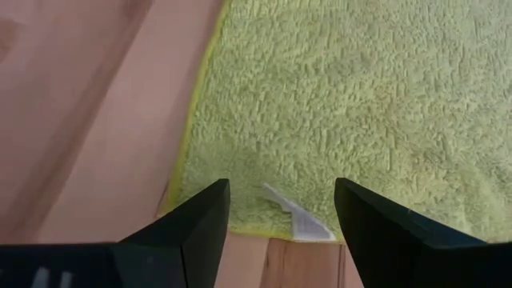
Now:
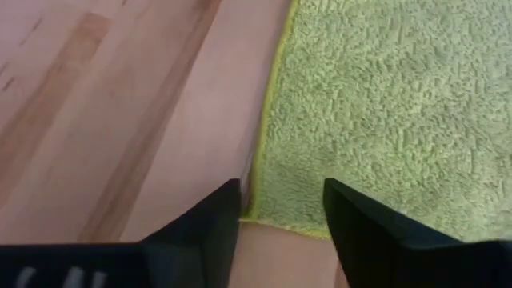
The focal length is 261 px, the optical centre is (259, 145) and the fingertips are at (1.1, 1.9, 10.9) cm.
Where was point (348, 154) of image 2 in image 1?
[271, 154]
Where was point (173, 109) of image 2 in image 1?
[95, 114]
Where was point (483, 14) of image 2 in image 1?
[406, 24]
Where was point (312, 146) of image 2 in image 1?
[236, 147]
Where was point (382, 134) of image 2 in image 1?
[305, 135]
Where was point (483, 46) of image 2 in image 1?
[405, 53]
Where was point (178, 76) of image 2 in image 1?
[102, 80]
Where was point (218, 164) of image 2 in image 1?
[142, 165]
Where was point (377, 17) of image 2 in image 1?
[307, 22]
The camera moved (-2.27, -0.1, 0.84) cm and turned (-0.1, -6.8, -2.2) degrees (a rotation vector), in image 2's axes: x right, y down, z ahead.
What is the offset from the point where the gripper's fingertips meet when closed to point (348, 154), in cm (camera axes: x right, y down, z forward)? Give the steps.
Match in image 1: (271, 154)
Lens distortion: small
Without the rotation = (271, 154) rotated by (0.1, 6.8, 2.2) degrees = (302, 155)
Disparity in x = 302 - 348 = -46 px
Pixels from centre = 302 - 259 = 43 px
Depth = (focal length · move right - pixels from centre · move ahead) / disparity = (261 · (-2.27) - 43 · 0.84) / (-46) = (-592.47 - 36.12) / (-46) = -628.59 / (-46) = 13.7 cm
Right of the camera = (x - centre x) · depth / focal length = (348 - 259) · 13.7 / 261 = 4.7 cm
Down from the camera = (y - centre y) · depth / focal length = (154 - 145) · 13.7 / 261 = 0.5 cm
From the fingertips = (right, down, depth) - fingertips = (4.7, 0.5, 13.7) - (1.1, 1.9, 10.9) = (3.6, -1.4, 2.8) cm
Between the fingers? no
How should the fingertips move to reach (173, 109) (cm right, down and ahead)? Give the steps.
Match in image 1: (95, 114)
Lens distortion: small
Without the rotation = (95, 114) rotated by (0.1, 6.8, 2.2) degrees = (137, 110)
Disparity in x = 137 - 173 = -36 px
Pixels from centre = 137 - 259 = -122 px
Depth = (focal length · move right - pixels from centre · move ahead) / disparity = (261 · (-2.27) - (-122) · 0.84) / (-36) = (-592.47 - (-102.48)) / (-36) = -489.99 / (-36) = 13.6 cm
Right of the camera = (x - centre x) · depth / focal length = (173 - 259) · 13.6 / 261 = -4.5 cm
Down from the camera = (y - centre y) · depth / focal length = (109 - 145) · 13.6 / 261 = -1.9 cm
From the fingertips = (right, down, depth) - fingertips = (-4.5, -1.9, 13.6) - (1.1, 1.9, 10.9) = (-5.6, -3.8, 2.7) cm
Between the fingers? no
